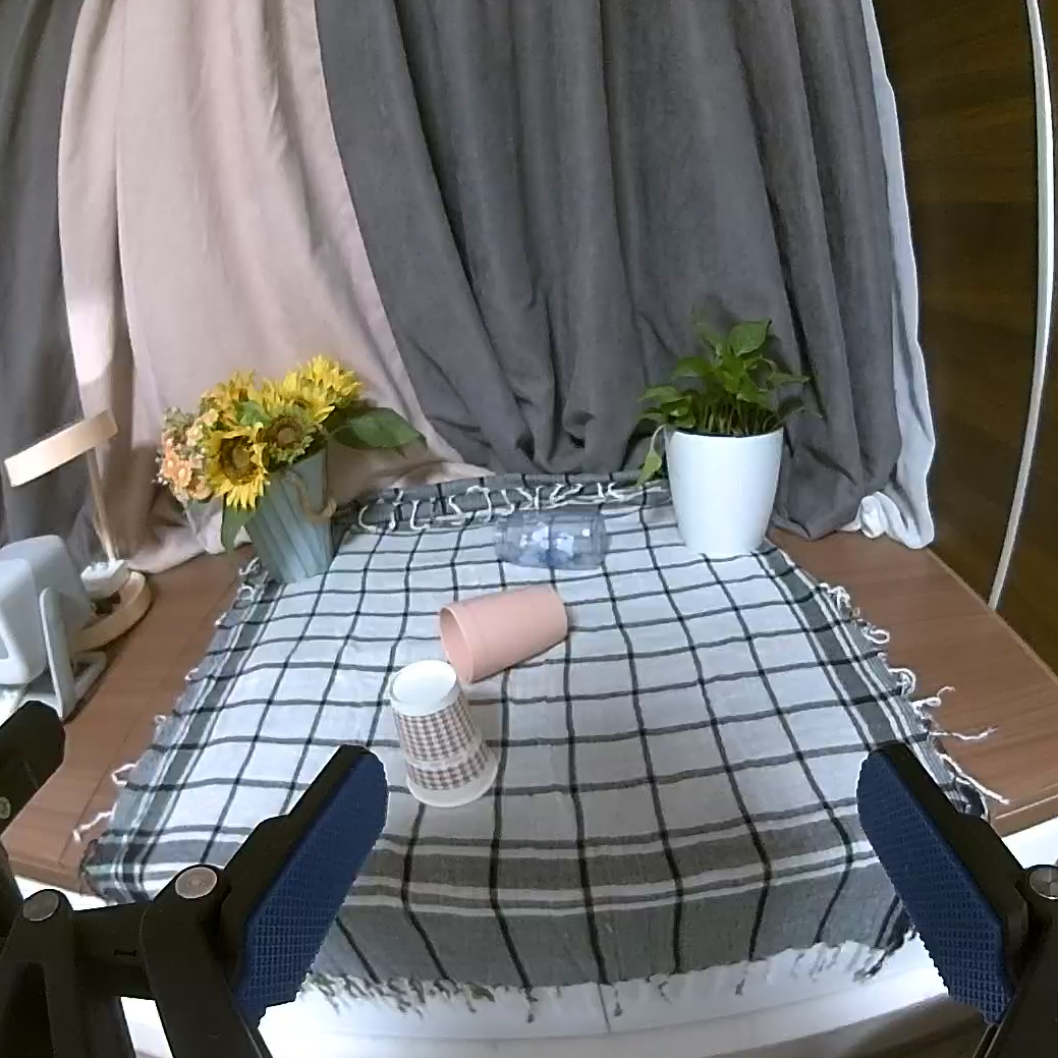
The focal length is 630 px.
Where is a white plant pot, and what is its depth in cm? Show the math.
Position in the image: (722, 481)
Edge pixels: (672, 494), (776, 491)
Size in the image = √((776 − 672)² + (494 − 491)²) = 104 px
Physical size ≈ 12.3 cm
Depth = focal length × physical size ÷ size in the image = 630 × 12.3 ÷ 104 = 74.5 cm
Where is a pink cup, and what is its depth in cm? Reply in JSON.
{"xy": [490, 632], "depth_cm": 53.9}
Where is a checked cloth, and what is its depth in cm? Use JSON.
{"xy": [665, 821], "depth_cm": 41.5}
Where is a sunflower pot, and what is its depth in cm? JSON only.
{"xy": [292, 532], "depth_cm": 71.0}
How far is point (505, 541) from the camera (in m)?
0.730
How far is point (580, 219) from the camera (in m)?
0.659
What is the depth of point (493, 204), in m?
0.661
